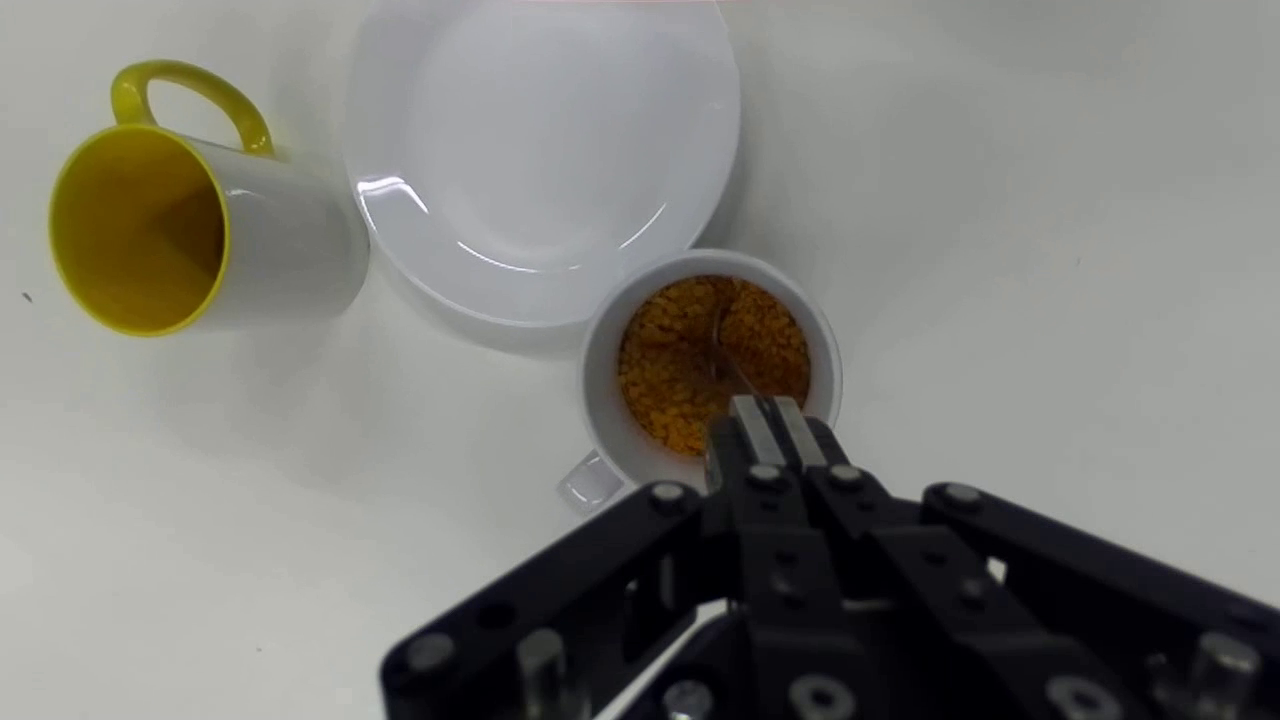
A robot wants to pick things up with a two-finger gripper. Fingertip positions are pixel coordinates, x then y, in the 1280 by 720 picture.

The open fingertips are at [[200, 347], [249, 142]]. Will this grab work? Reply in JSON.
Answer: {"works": true}

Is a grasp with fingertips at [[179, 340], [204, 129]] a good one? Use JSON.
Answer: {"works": true}

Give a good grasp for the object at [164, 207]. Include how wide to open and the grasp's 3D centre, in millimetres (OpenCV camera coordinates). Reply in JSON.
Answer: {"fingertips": [[194, 343], [202, 129]], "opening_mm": 90, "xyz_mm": [-183, -51, 290]}

